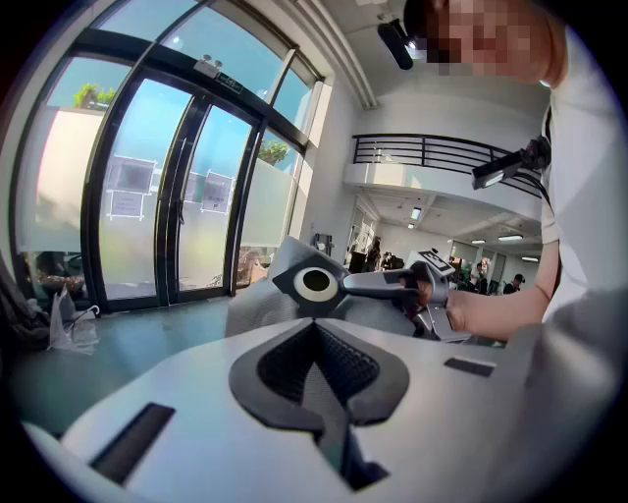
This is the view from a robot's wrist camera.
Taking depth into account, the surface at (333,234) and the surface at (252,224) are 1.98 m apart.
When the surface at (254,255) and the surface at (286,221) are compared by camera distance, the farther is the surface at (286,221).
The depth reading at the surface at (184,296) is 1.38 m.
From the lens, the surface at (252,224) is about 2.07 m away.
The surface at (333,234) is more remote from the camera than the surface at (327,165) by 0.87 m.
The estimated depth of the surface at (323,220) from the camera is 3.03 m.
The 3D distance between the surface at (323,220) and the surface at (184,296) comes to 2.63 m.
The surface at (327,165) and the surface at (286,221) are 1.36 m apart.
